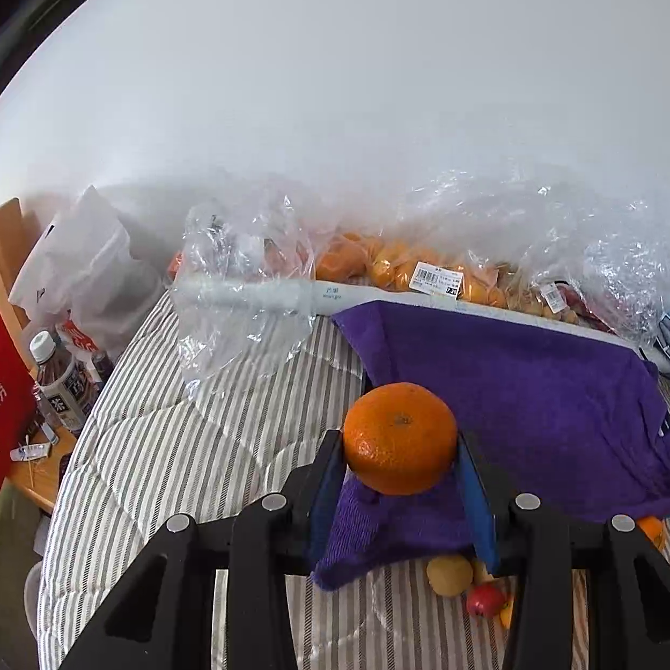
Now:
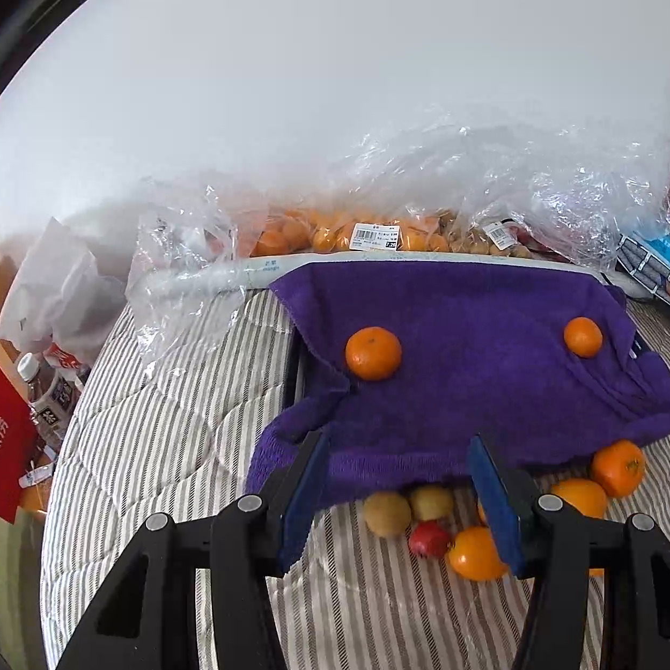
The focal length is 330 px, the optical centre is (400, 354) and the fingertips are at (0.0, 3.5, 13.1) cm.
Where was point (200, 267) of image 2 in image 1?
[256, 278]
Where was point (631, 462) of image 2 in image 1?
[656, 536]
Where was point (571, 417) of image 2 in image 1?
[603, 487]
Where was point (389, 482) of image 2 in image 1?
[448, 544]
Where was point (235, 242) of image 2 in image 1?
[310, 264]
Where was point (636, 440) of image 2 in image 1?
[659, 514]
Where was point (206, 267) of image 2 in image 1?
[263, 280]
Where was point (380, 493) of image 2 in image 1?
[444, 556]
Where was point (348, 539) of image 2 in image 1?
[407, 595]
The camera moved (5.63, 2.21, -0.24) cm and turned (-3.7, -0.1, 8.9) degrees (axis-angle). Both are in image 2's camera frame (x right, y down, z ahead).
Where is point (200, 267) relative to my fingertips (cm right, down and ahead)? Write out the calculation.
Same point in image 1: (256, 278)
Lens distortion: too large to triangulate
Depth ≈ 26.2 cm
Right of the camera ≈ -18.9 cm
Down from the camera ≈ -8.2 cm
From the fingertips = (right, down, depth) − fingertips = (-18.9, -8.2, 26.2) − (0.0, 3.5, 13.1) = (-18.9, -11.7, 13.1) cm
Between the fingers? no
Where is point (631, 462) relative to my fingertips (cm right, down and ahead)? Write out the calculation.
Same point in image 1: (656, 536)
Lens distortion: too large to triangulate
Depth ≈ 17.4 cm
Right of the camera ≈ 15.6 cm
Down from the camera ≈ 7.2 cm
From the fingertips = (right, down, depth) − fingertips = (15.6, 7.2, 17.4) − (0.0, 3.5, 13.1) = (15.6, 3.7, 4.3) cm
Between the fingers? no
